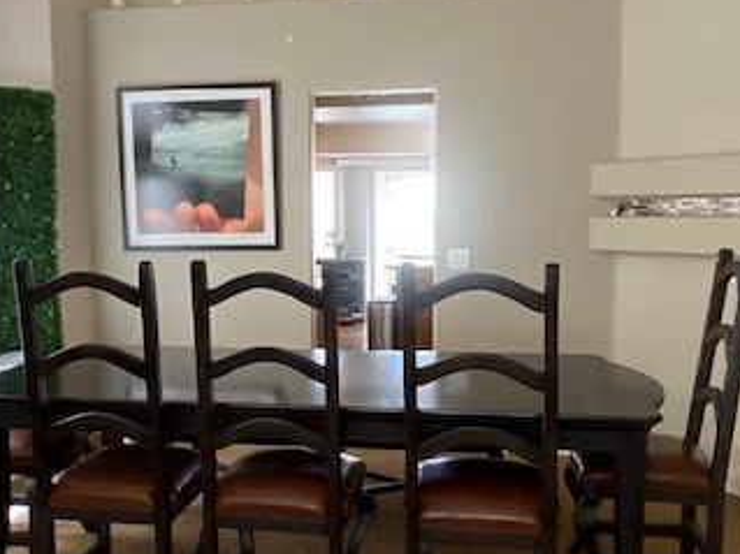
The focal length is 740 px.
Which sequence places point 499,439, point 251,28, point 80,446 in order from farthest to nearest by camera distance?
point 251,28
point 80,446
point 499,439

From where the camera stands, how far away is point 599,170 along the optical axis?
4018 mm

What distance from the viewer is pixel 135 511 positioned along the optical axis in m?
2.30

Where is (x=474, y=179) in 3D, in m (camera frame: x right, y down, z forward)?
(0.59, -0.55, 4.20)

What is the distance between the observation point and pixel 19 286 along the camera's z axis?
2.21m

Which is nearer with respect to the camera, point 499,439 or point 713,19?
point 499,439

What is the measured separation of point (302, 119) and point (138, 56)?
42.8 inches

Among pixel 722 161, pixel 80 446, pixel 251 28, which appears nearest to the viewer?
pixel 80 446

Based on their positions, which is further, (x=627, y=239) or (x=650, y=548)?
(x=627, y=239)

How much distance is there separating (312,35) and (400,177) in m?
5.53

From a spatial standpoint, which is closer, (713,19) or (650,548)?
(650,548)

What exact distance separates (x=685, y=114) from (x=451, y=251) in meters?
1.39

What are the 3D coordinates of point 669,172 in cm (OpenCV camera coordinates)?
(149, -52, 372)

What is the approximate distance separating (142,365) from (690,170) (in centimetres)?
278

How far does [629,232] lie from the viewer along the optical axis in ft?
12.9

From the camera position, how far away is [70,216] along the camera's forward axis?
4.29 m

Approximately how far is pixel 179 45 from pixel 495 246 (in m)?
2.22

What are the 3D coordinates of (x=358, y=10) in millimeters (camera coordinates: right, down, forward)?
(-72, -1524, 4216)

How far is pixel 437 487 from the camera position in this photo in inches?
88.7

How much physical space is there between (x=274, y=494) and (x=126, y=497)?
48 cm

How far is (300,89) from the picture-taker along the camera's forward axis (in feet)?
14.1

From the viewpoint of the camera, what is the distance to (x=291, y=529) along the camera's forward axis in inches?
88.8

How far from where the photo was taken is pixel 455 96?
418 cm
